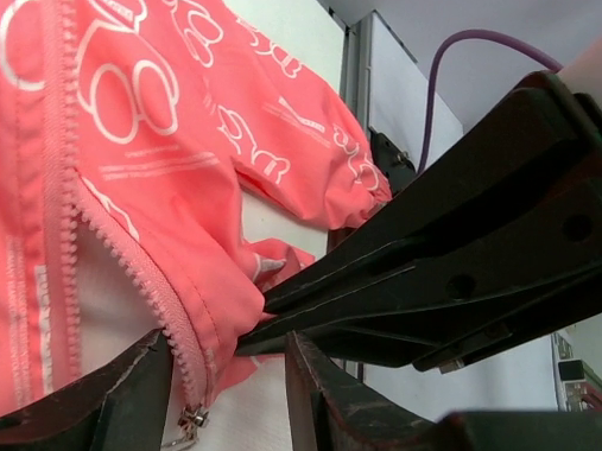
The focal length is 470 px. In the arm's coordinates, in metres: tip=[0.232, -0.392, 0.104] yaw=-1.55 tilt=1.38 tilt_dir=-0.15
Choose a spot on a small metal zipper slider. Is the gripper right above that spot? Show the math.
Small metal zipper slider: pixel (194, 419)
Spot straight below the gripper: (213, 345)
Gap right in the picture ~ 0.024 m (as if seen from straight overhead; perspective puts the point's pixel left of the landing spot)
Gap up in the picture ~ -0.017 m
Picture right, in the arm's axes = (cos(yaw), sin(yaw)) = (cos(-1.55), sin(-1.55)) = (0.021, -1.000)
Picture up, in the arm's axes = (-sin(yaw), cos(yaw)) = (1.000, 0.021)
Move = gap right * picture right + gap up * picture up = 0.024 * (0.021, -1.000) + (-0.017) * (1.000, 0.021) = (-0.016, -0.024) m
New position = tip + move = (0.232, -0.392) + (-0.016, -0.024) = (0.216, -0.416) m
Distance to move = sqrt((-0.016)**2 + (-0.024)**2) = 0.029 m
Lined up (within 0.02 m)? 0.029 >= 0.02, so no
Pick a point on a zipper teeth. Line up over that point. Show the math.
Zipper teeth: pixel (135, 274)
Spot straight below the gripper: (213, 345)
Gap right in the picture ~ -0.031 m
Gap up in the picture ~ 0.015 m
Picture right, in the arm's axes = (cos(yaw), sin(yaw)) = (cos(-1.55), sin(-1.55)) = (0.021, -1.000)
Picture up, in the arm's axes = (-sin(yaw), cos(yaw)) = (1.000, 0.021)
Move = gap right * picture right + gap up * picture up = -0.031 * (0.021, -1.000) + 0.015 * (1.000, 0.021) = (0.014, 0.031) m
New position = tip + move = (0.232, -0.392) + (0.014, 0.031) = (0.246, -0.361) m
Distance to move = sqrt(0.014**2 + 0.031**2) = 0.034 m
Lined up before the move (within 0.02 m)? 0.034 >= 0.02, so no
